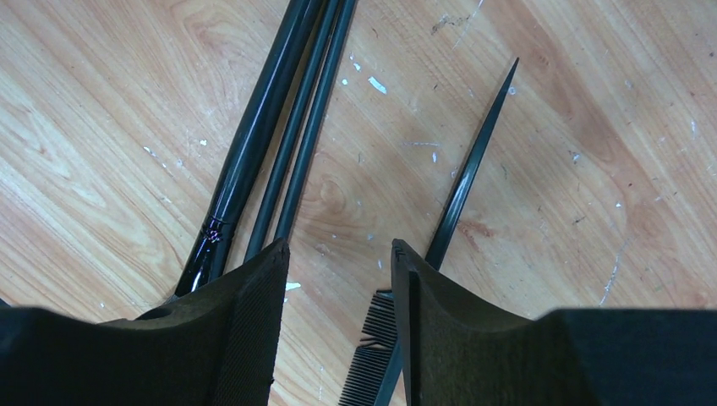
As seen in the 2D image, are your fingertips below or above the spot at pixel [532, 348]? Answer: above
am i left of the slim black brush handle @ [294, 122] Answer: no
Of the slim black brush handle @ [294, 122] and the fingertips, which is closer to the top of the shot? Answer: the slim black brush handle @ [294, 122]
